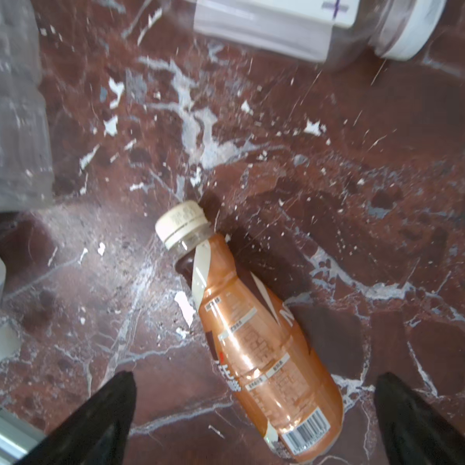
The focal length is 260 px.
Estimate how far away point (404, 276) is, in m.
0.209
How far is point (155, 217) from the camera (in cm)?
19.3
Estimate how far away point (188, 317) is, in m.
0.205
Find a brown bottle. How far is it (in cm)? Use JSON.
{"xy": [277, 376], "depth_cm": 15.2}
